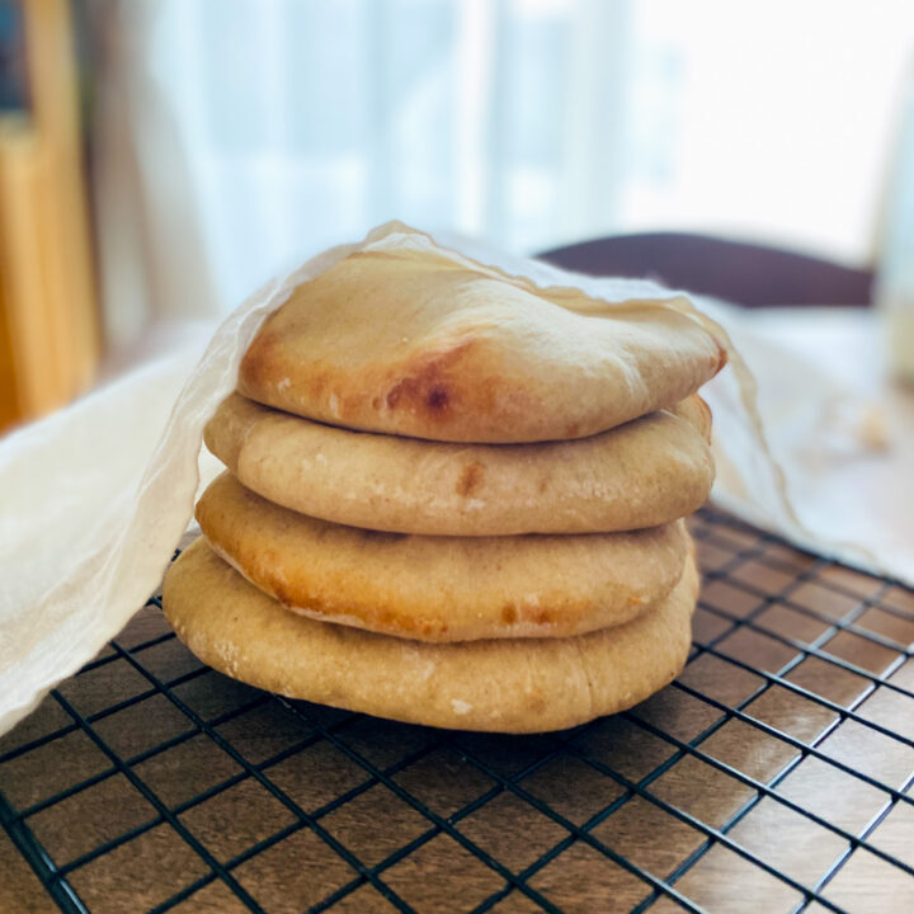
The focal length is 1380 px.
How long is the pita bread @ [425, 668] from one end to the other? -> 14.1 cm
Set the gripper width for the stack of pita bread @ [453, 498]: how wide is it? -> 15.5 cm
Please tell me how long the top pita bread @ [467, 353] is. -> 13.4 cm
